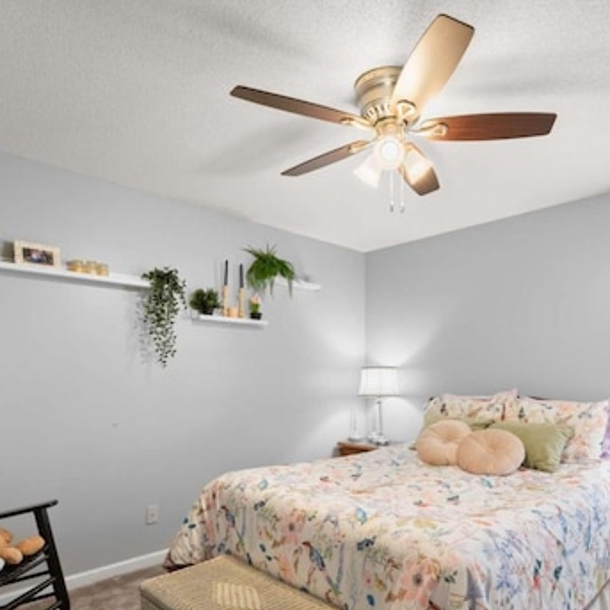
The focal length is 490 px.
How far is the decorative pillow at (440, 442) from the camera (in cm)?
300.2
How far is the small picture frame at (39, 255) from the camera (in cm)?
273.0
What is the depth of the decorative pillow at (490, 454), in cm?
271.5
